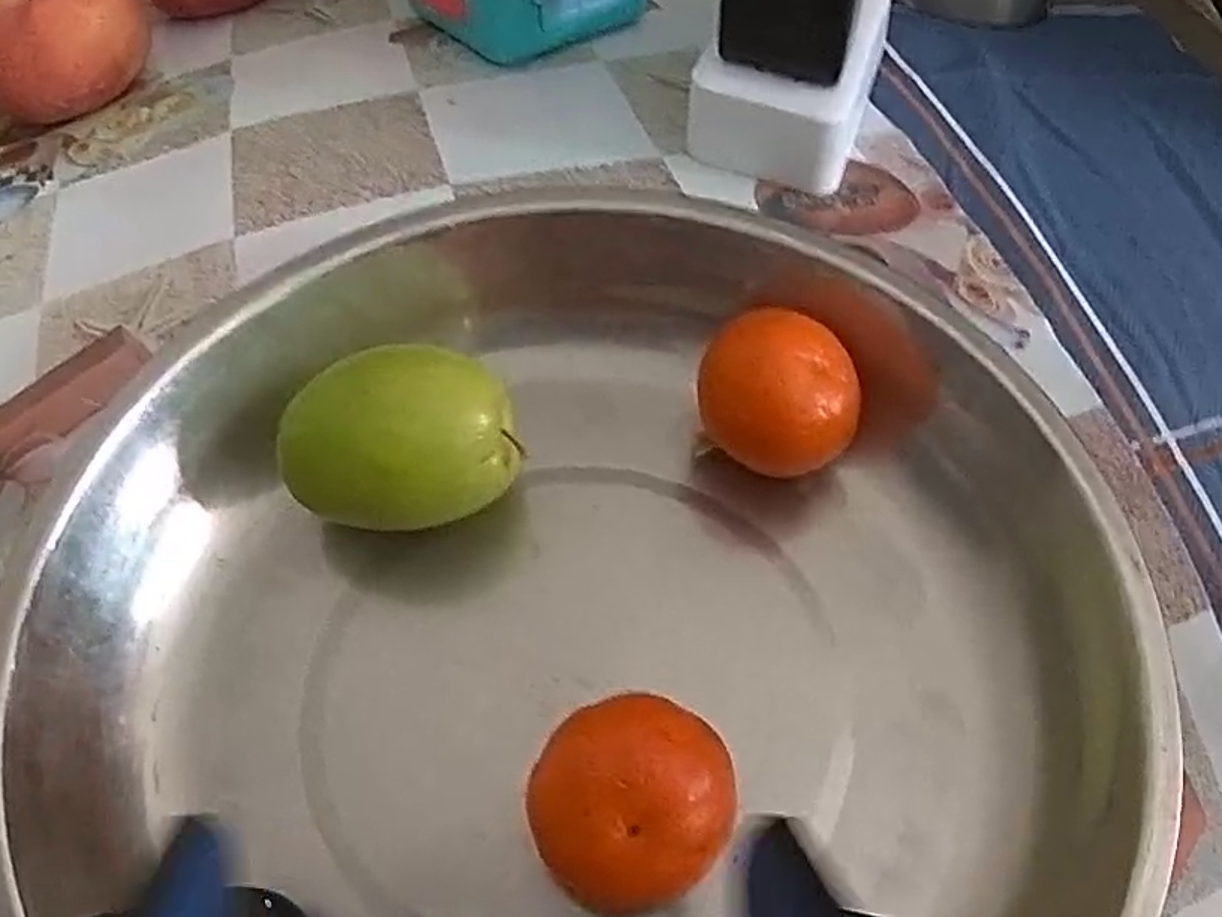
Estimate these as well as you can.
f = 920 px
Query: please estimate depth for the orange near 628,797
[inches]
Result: 5.7 in
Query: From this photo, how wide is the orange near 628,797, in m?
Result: 0.036 m
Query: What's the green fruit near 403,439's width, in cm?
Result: 5.0 cm
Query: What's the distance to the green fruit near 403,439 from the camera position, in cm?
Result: 18.0 cm
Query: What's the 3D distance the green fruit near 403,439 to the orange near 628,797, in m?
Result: 0.082 m
